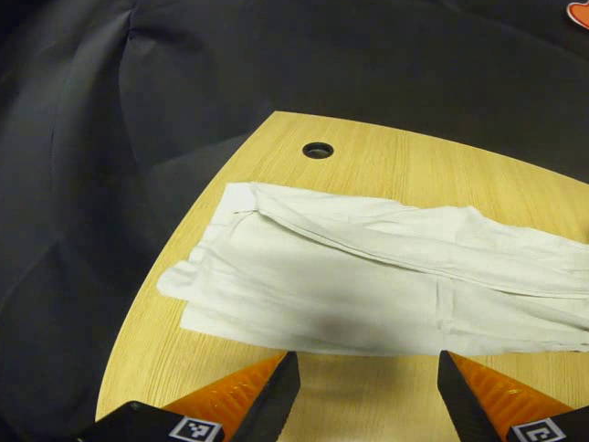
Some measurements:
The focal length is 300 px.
How much more remote from the camera is the point at <152, 74> than the point at <528, 318>? Roughly is fine. Don't use digits. -> twenty-one centimetres
How much more remote from the camera is the point at <184, 338> than the point at <410, 394>? Roughly is fine. Don't use digits. -> seven centimetres
How much more remote from the camera is the point at <253, 98> than the point at <447, 253>? Roughly is fine. Don't use digits. -> twenty-six centimetres
Estimate how far from the lens the point at <527, 317> is. Roughly is fine. Don't use digits. -> twenty-four centimetres
